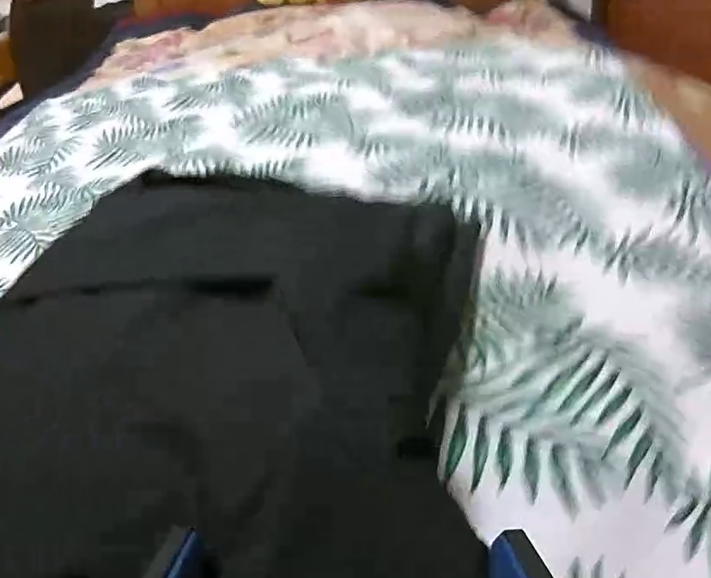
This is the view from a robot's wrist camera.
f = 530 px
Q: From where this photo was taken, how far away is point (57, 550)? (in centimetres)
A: 10.9 cm.
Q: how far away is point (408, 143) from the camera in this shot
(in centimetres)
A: 49.6 cm.
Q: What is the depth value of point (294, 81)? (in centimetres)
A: 81.5 cm.
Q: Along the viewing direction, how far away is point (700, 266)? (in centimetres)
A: 29.6 cm.
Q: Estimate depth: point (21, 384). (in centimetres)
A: 15.8 cm.
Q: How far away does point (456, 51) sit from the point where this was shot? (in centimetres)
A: 88.8 cm.
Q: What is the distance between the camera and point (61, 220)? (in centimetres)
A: 45.2 cm.
